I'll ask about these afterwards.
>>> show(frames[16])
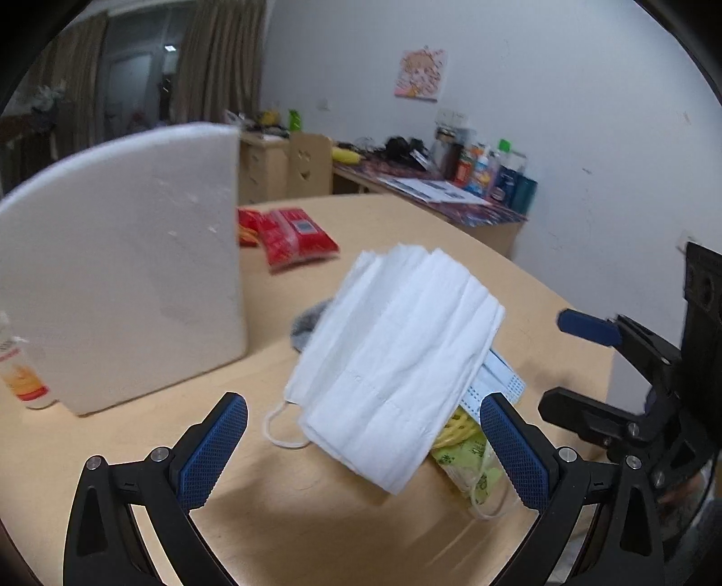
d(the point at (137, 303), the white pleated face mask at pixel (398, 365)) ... 14.3 cm.
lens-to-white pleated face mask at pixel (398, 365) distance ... 12.4 cm.
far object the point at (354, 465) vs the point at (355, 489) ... The point at (355, 489).
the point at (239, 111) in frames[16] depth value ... 240.6 cm.
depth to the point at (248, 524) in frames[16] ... 11.0 cm.
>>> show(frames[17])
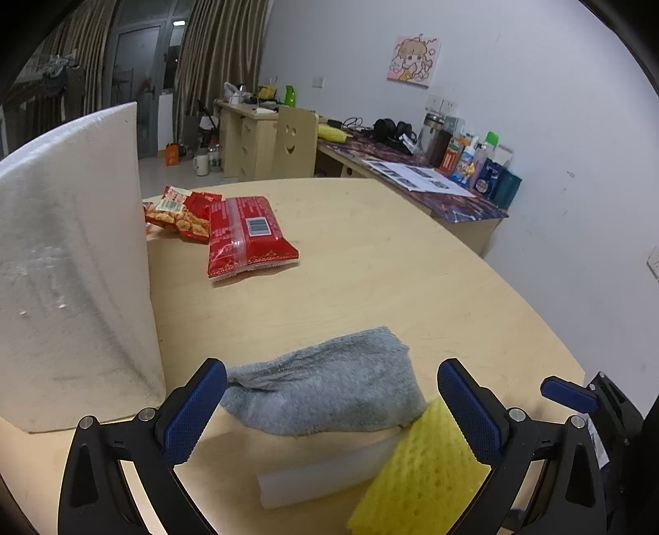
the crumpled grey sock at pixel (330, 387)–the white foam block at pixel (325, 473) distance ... 5.6 cm.
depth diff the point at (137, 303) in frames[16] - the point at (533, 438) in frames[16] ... 4.4 cm.
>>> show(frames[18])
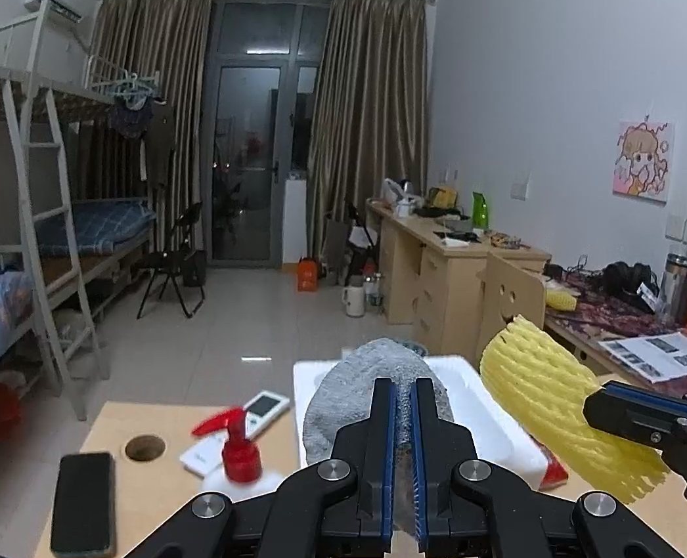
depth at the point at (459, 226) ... 232.9 cm.
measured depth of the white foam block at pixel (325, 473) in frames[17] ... 12.0 cm.
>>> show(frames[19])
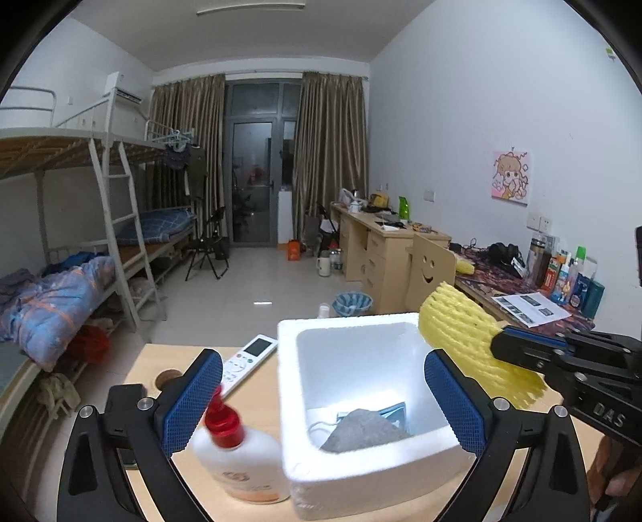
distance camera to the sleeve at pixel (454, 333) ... 14.3 cm.
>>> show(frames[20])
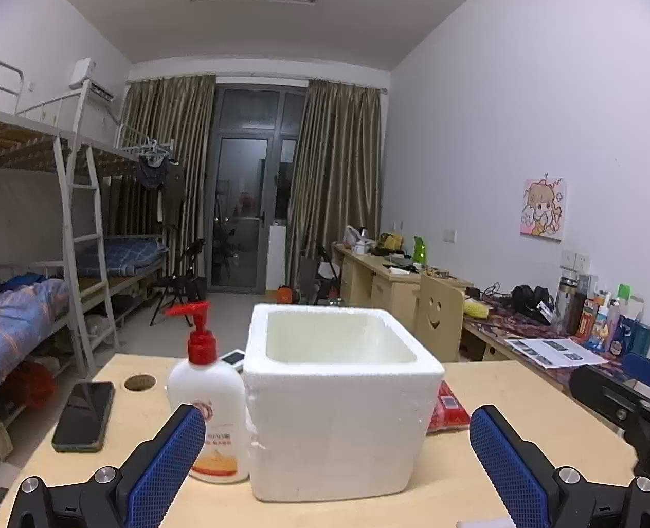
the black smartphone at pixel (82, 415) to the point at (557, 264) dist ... 167.4 cm.
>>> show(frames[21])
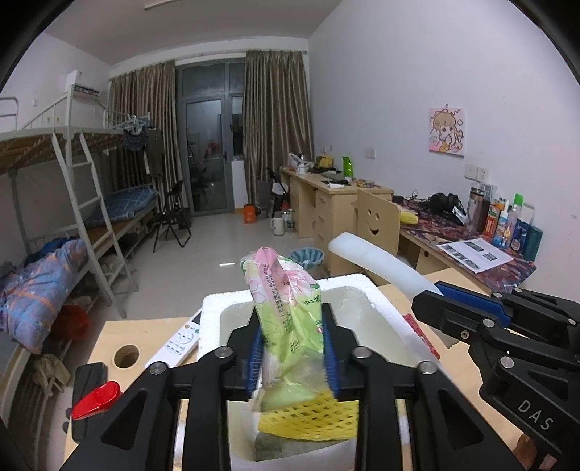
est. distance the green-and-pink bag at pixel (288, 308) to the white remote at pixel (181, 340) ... 30.7 cm.
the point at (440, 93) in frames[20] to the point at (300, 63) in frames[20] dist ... 199.8 cm.
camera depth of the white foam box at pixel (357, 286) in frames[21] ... 22.5 cm.
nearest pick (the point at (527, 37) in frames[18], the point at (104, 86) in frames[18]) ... The point at (527, 37) in frames[18].
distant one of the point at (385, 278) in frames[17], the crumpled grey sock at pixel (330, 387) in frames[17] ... The point at (385, 278) in frames[17].
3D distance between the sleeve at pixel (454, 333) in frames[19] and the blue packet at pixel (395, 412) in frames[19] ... 16.9 cm.
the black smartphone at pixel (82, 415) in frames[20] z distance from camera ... 30.7 cm.
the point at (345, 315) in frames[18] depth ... 290.1 cm.
